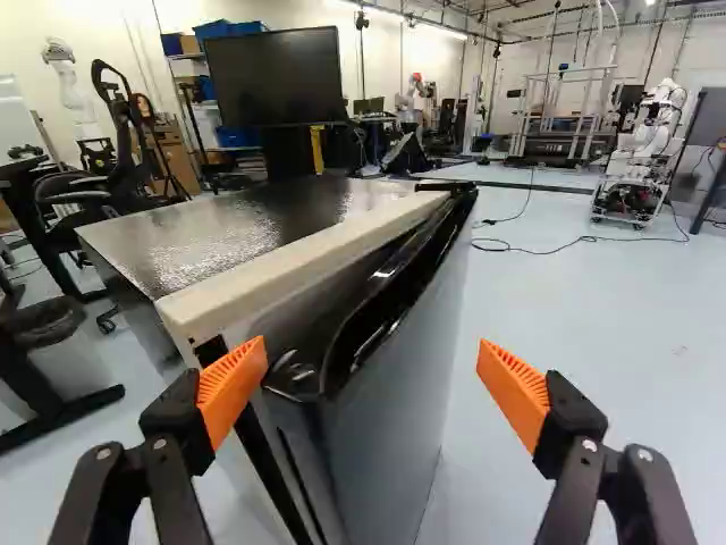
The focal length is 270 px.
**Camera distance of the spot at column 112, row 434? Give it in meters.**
Maybe 0.918 meters.

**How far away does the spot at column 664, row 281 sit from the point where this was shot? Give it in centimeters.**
The camera is 168.8 centimeters from the spot at column 664, row 281.

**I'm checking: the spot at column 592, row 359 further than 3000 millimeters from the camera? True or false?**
False

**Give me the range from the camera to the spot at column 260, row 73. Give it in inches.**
About 129.2 inches.

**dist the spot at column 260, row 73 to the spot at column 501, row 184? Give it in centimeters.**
Roughly 366.5 centimeters in a straight line.

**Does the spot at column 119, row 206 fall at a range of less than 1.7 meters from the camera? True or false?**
True

